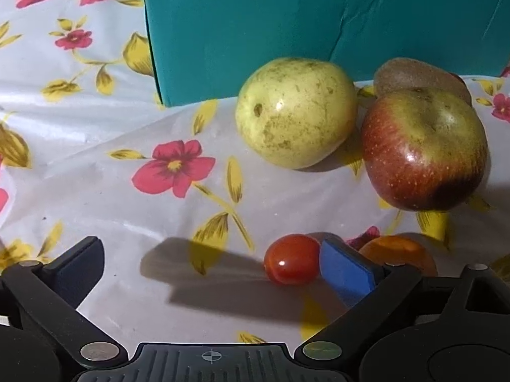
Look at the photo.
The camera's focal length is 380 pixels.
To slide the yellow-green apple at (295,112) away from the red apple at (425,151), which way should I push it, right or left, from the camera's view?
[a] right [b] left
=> [b]
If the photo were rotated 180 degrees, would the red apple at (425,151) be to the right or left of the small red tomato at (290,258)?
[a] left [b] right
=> [a]
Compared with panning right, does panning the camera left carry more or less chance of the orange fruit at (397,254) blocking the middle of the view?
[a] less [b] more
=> [a]
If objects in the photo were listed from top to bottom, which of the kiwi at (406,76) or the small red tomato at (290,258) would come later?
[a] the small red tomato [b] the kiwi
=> [a]
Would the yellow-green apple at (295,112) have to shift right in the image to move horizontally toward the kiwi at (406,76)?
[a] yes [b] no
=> [a]
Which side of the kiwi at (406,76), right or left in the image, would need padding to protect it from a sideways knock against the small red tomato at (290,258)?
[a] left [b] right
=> [a]
